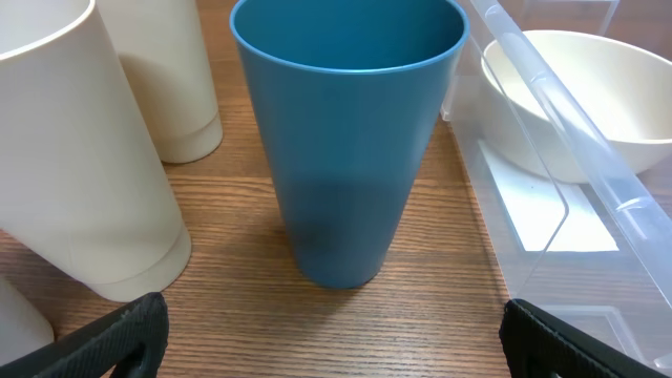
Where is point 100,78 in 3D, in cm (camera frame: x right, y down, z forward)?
(-9.5, -4.5, 13.5)

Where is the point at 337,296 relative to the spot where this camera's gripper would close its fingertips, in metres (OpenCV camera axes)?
(0.001, 0.038, 0.133)

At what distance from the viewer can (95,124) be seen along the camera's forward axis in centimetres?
13.9

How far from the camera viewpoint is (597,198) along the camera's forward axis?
0.453 ft

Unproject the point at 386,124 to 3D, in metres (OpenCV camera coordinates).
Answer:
(0.017, -0.023, 0.121)

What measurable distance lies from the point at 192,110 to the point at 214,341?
7.08 inches

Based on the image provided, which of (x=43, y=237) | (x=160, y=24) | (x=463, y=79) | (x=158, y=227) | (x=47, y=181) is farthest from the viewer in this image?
(x=463, y=79)

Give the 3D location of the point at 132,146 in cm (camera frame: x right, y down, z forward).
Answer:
(-9.9, -2.1, 16.3)

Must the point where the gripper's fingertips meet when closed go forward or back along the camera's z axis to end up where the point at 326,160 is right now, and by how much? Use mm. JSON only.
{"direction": "forward", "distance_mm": 39}

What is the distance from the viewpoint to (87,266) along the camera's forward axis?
18.5cm

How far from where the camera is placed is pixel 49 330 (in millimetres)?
207

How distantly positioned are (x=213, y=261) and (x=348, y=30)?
17.8 centimetres

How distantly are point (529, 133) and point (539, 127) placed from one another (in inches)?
0.46

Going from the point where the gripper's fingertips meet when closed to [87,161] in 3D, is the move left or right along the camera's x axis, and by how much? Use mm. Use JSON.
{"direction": "left", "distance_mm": 105}

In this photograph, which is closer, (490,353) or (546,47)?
(490,353)

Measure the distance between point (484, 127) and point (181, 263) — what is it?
24.1 cm

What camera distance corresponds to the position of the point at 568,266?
0.170 metres

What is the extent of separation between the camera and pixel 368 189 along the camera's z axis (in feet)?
0.487

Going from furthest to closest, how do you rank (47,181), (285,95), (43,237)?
(43,237) → (47,181) → (285,95)

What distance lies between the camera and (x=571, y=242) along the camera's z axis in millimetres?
162

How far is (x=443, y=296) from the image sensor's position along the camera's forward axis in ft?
0.753

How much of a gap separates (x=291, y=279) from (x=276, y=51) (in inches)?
5.86

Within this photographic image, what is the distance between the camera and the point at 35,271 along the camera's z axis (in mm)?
238

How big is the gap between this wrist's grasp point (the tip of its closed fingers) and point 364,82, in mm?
68

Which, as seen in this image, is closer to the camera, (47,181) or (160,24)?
(47,181)

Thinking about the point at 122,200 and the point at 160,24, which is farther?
the point at 160,24
